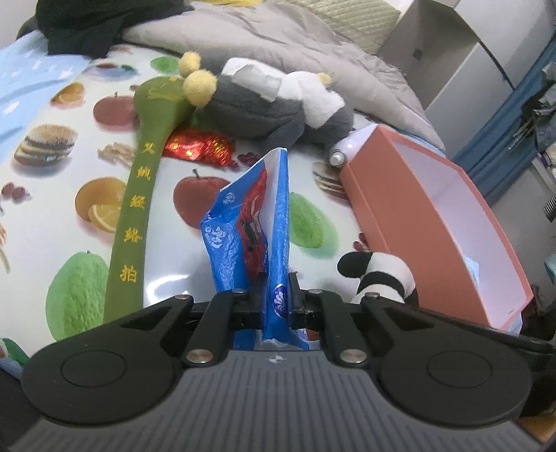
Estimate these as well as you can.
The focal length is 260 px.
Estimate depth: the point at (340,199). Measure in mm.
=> 408
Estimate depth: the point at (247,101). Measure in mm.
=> 311
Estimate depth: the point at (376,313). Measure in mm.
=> 84
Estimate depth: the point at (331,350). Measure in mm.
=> 64
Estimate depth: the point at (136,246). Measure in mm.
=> 201
